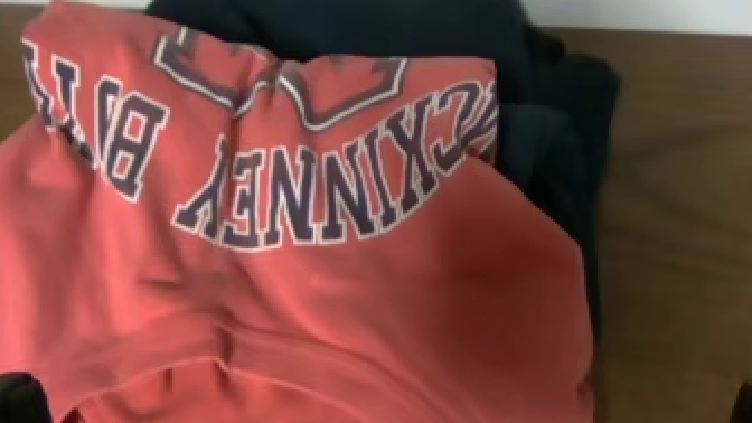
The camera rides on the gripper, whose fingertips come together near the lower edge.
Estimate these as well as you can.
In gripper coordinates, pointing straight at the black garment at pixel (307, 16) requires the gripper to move down.
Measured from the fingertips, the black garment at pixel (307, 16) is 370 millimetres away.
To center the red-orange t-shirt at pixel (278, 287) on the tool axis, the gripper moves 47 millimetres to the left and 111 millimetres down.
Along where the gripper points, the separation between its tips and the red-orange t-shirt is 174 millimetres.
